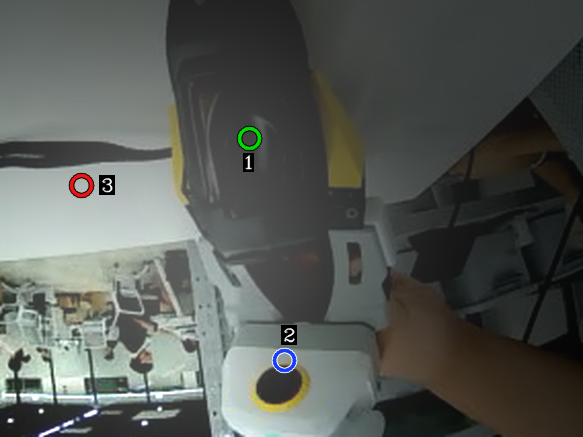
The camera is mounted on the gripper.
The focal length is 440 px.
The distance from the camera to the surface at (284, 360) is 8.1 in.
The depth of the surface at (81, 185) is 10.8 in.
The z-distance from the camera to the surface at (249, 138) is 4.8 in.
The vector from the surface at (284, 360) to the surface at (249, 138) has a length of 4.9 in.
